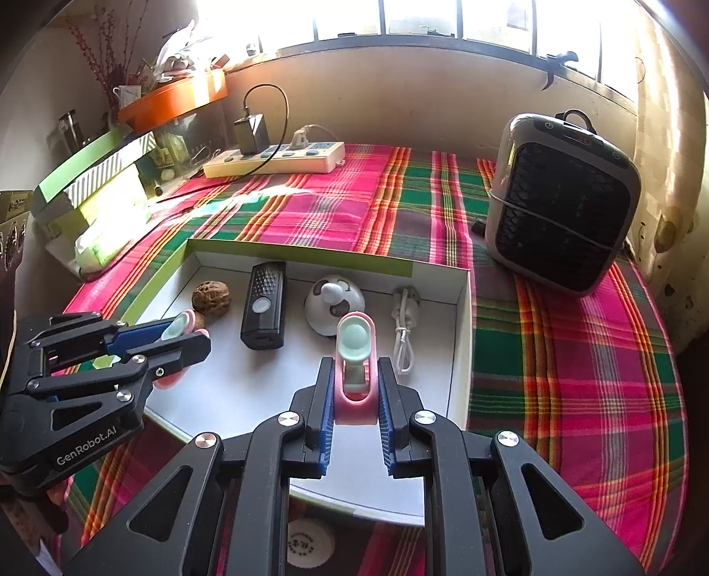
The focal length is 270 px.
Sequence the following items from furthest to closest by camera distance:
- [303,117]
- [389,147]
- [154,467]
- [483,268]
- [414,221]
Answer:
[303,117], [389,147], [414,221], [483,268], [154,467]

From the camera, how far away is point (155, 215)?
34.8 centimetres

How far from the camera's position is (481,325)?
17.7cm

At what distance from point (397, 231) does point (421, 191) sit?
9.6cm

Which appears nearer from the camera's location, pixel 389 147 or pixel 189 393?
pixel 189 393

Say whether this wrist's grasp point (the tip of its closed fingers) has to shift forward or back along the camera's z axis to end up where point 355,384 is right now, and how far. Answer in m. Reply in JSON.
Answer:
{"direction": "back", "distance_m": 0.021}

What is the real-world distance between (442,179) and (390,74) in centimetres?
26.0

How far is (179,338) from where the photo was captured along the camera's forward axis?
12.5 cm

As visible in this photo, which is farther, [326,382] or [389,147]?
[389,147]

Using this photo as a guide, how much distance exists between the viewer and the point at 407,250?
234 millimetres

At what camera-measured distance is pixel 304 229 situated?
0.27 meters

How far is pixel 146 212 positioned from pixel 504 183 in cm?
47.2

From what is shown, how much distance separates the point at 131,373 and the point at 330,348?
0.12 metres

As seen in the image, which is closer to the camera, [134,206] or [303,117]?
[134,206]

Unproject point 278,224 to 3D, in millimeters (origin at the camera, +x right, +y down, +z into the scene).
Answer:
(-78, -77, 274)

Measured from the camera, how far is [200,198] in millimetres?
356

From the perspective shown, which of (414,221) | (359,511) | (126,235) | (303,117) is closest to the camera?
(359,511)

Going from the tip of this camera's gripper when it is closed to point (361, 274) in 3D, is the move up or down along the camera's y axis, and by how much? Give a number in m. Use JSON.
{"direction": "up", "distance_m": 0.052}

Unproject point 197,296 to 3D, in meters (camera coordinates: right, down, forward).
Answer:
(-0.115, -0.001, 0.179)

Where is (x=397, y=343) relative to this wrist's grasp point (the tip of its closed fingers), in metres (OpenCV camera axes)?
(0.026, -0.009, 0.032)

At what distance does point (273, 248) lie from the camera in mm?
197

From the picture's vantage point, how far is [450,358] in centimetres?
16.1

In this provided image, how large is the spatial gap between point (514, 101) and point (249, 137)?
462mm

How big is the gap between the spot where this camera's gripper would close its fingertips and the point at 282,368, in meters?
0.06

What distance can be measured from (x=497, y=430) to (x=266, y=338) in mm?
151

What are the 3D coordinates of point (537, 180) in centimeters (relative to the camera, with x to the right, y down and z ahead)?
(12.7, -8.0, 14.3)

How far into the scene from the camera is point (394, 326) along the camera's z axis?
0.18 m
